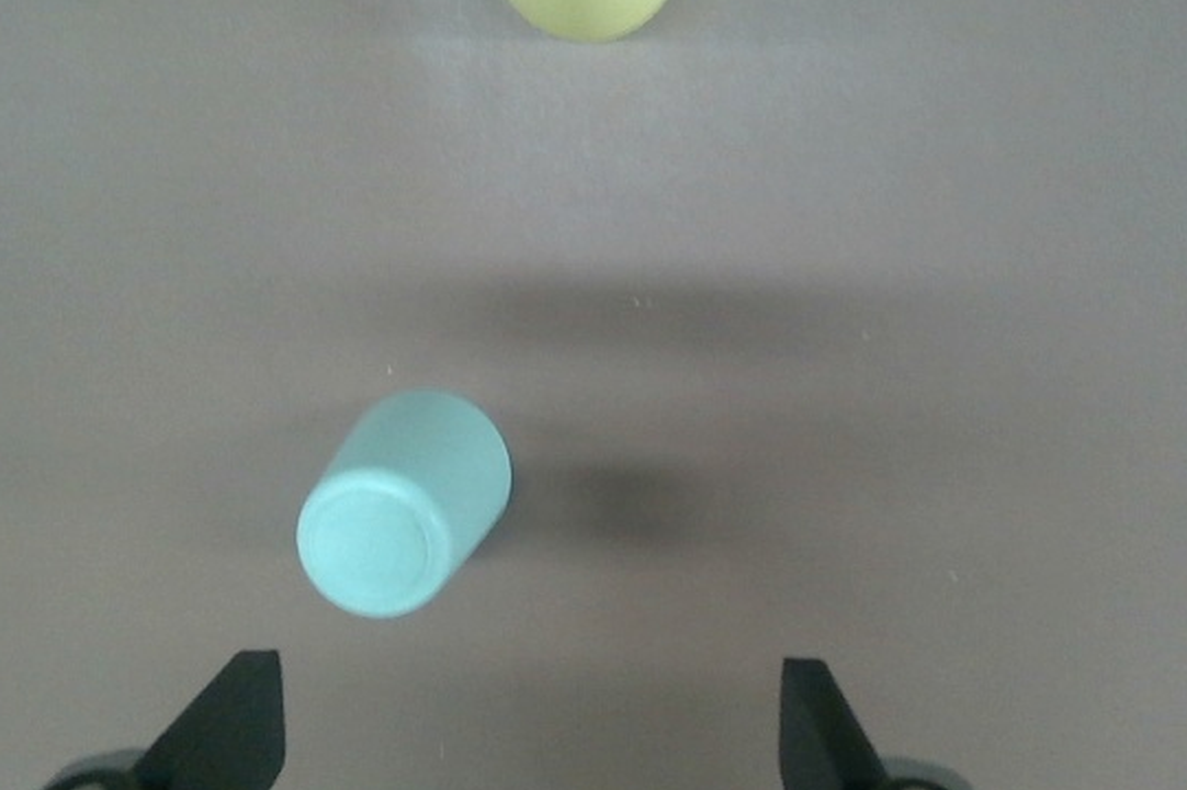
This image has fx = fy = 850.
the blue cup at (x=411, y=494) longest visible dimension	0.10 m
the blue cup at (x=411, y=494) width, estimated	0.06 m
